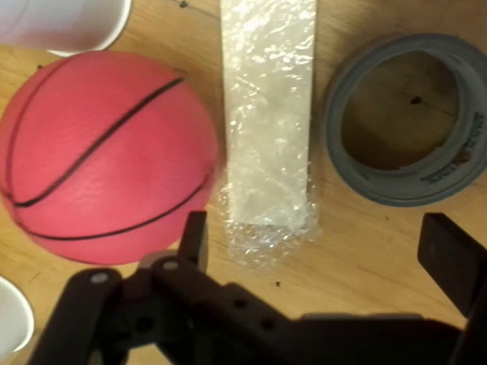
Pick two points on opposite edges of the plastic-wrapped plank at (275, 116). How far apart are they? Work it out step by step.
Real span ≈ 5.5 cm
Endpoints: (224, 116), (310, 116)
Span in the image = 310 - 224 = 86 px
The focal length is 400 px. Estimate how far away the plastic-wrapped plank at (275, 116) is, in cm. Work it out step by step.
Distance from the camera = focal length · real span / span in the image = 400 · 5.5 / 86 = 25.6 cm
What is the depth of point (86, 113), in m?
0.176
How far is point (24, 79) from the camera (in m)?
0.287
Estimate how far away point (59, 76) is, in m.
0.183
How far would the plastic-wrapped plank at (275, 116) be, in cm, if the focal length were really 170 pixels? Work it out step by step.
Distance from the camera = focal length · real span / span in the image = 170 · 5.5 / 86 = 10.9 cm
